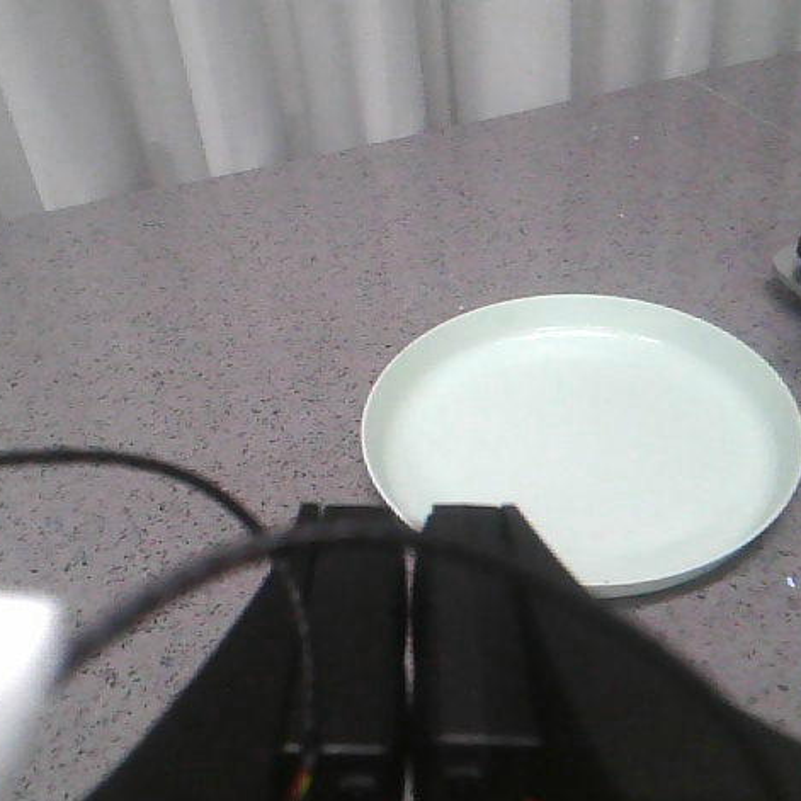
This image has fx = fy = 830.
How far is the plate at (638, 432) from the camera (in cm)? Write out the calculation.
Real span ≈ 17.9 cm
Opposite edges: (392, 362), (783, 506)
Apparent span = √((783 − 392)² + (506 − 362)²) = 417 px
Depth = focal length × real span ÷ apparent span = 830 × 17.9 ÷ 417 = 35.6 cm
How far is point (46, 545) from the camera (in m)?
0.358
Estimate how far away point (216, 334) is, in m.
0.472
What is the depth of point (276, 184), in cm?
62.5
